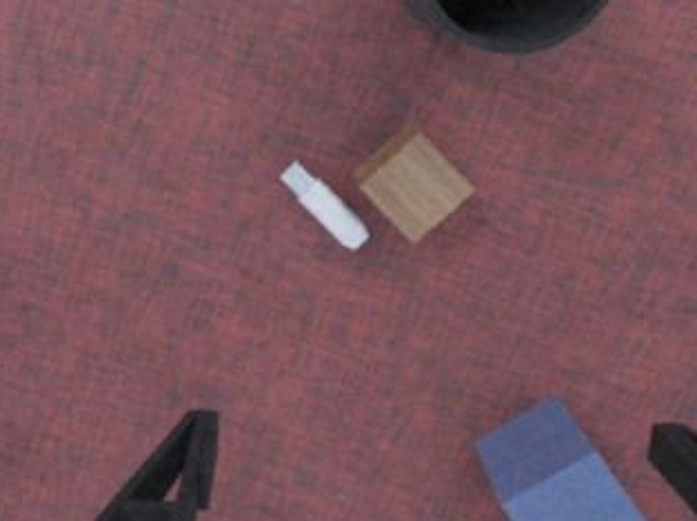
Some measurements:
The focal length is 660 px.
**Question:** Assess if the block near [411, 182] is at a larger distance from the camera than the surface at [542, 371].
1) No
2) Yes
**Answer:** 1

**Question:** the cube near [558, 488] further than 70 centimetres from cam
1) Yes
2) No
**Answer:** 2

**Question:** distance camera the plug near [325, 205]
1) 34.7 centimetres
2) 23.9 centimetres
**Answer:** 1

**Question:** Tell me the distance between the camera and the surface at [507, 373].
1) 381.2 centimetres
2) 39.9 centimetres
3) 84.6 centimetres
4) 179.6 centimetres
**Answer:** 2

